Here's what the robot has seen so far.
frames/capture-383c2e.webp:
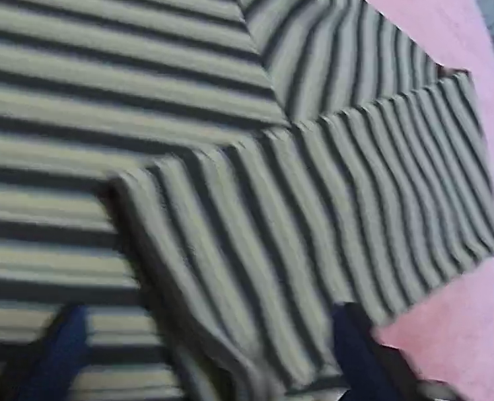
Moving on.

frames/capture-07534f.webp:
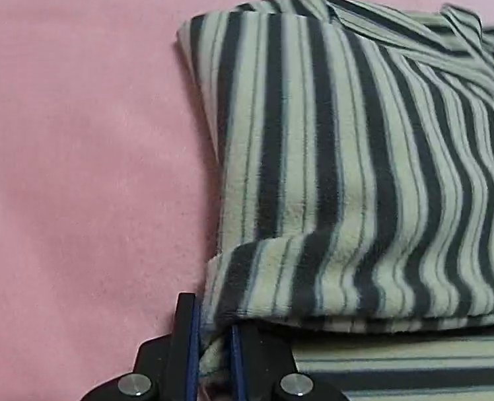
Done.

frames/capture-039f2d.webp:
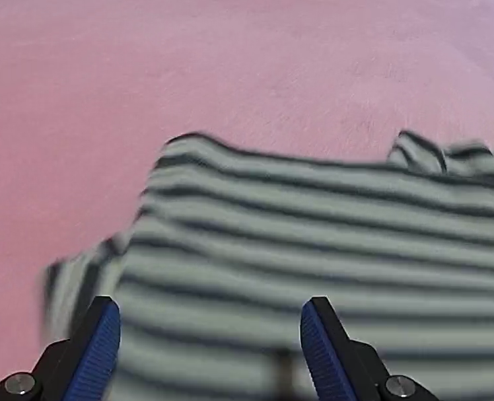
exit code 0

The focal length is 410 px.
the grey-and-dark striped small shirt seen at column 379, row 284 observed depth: 17.8 centimeters
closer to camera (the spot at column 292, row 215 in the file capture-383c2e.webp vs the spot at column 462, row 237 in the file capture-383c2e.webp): The spot at column 292, row 215 in the file capture-383c2e.webp
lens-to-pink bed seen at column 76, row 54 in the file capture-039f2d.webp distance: 28.4 centimeters
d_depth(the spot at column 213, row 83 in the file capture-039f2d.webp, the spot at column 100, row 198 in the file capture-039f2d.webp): 7.8 centimeters
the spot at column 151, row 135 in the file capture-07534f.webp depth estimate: 16.3 centimeters
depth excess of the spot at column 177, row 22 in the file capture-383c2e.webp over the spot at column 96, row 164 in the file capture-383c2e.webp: 3.4 centimeters
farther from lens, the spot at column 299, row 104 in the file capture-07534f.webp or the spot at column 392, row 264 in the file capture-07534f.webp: The spot at column 299, row 104 in the file capture-07534f.webp
